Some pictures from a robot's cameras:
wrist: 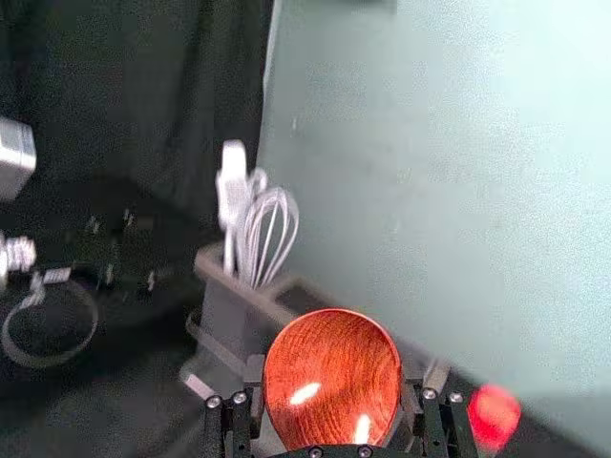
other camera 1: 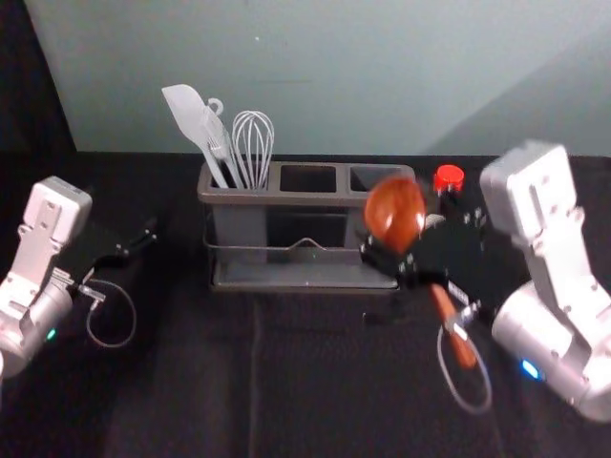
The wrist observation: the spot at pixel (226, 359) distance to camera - 37 cm
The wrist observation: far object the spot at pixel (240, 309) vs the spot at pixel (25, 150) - the spot at pixel (240, 309)
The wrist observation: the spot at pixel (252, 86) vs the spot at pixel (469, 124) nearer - the spot at pixel (469, 124)
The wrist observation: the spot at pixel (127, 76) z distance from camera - 75 cm
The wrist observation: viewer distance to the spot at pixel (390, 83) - 77 cm
